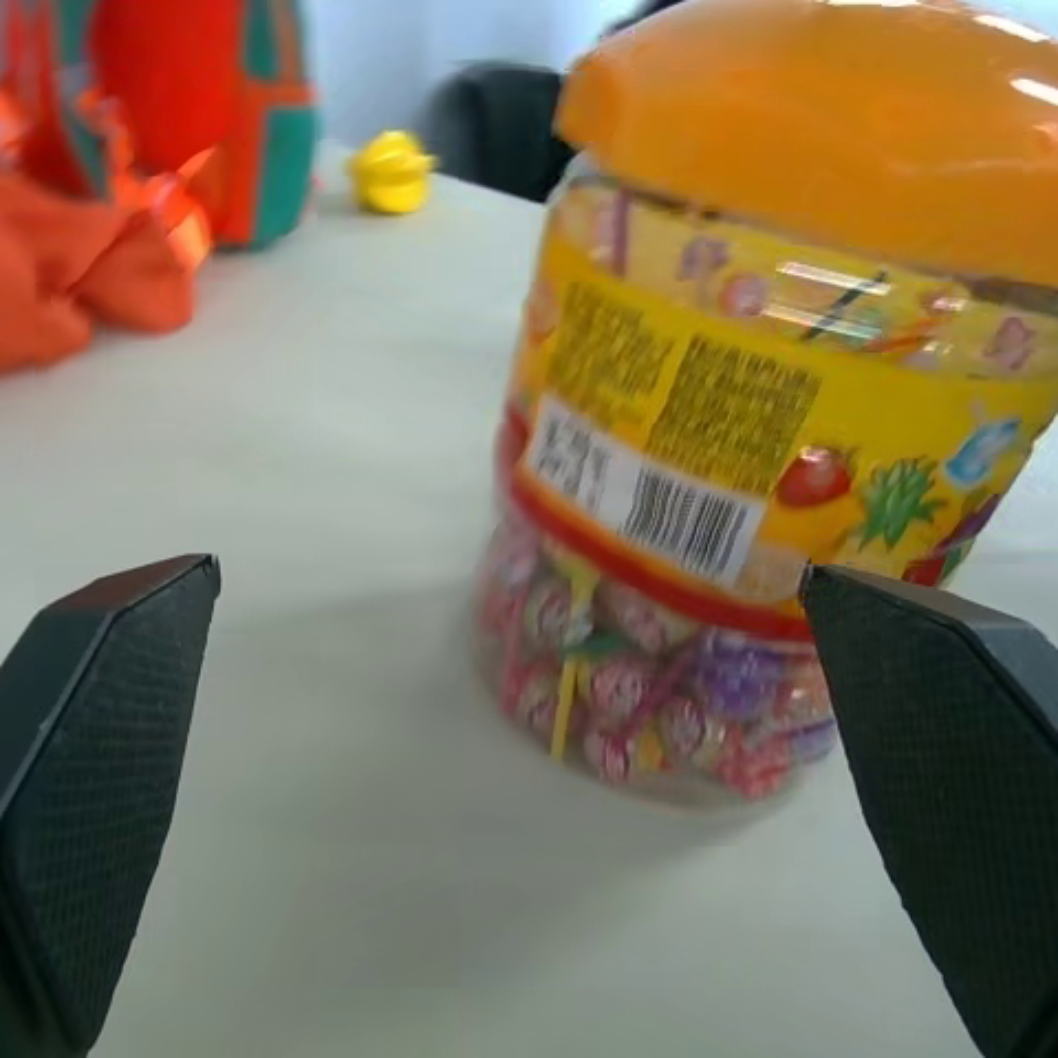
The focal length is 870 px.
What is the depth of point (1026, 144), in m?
0.119
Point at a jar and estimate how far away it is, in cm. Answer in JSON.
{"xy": [803, 336], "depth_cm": 13.2}
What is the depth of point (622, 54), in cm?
14.6
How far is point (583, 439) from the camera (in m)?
0.163
